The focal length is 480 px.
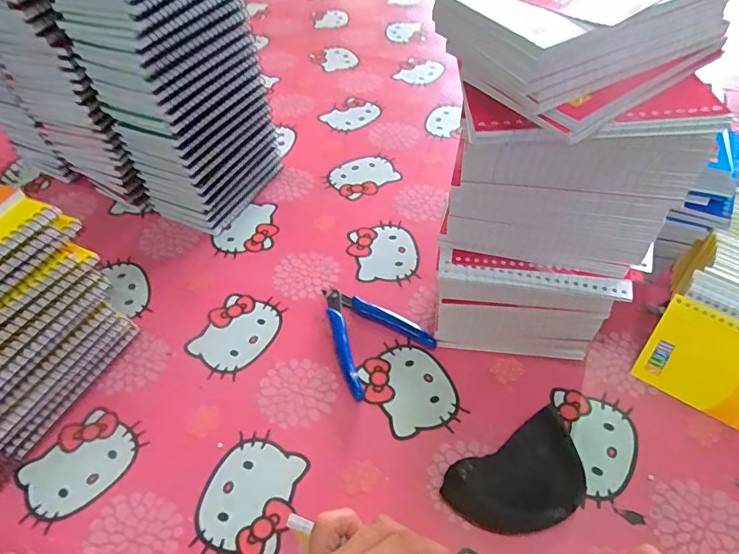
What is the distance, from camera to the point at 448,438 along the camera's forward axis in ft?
1.247

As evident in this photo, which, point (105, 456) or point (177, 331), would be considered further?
point (177, 331)

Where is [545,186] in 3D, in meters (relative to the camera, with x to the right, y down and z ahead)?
(0.108, -0.055, 0.287)

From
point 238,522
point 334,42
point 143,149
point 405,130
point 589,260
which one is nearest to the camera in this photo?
point 589,260

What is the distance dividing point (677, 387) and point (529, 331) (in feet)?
0.419

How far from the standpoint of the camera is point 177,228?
22.25 inches

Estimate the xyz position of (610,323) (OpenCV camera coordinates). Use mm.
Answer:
(224, 44, 431)

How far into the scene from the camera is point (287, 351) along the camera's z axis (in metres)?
0.448

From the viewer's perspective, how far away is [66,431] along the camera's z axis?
42.0cm

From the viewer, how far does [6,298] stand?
14.32 inches

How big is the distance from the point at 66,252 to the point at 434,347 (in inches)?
11.88

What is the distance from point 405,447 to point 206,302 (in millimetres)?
242

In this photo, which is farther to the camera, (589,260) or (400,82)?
(400,82)

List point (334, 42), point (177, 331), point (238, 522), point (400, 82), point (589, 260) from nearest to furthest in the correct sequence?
point (589, 260) < point (238, 522) < point (177, 331) < point (400, 82) < point (334, 42)

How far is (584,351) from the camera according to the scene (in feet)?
1.326

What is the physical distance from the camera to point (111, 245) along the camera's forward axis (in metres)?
0.554

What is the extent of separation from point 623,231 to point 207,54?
1.298 feet

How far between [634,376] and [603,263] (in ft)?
0.456

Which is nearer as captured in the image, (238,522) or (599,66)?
(599,66)

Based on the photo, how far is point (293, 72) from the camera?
0.785m

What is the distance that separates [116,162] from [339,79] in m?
0.360

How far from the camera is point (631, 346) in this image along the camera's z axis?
41.3 centimetres

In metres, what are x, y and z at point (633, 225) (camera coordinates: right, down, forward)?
(0.166, -0.032, 0.291)
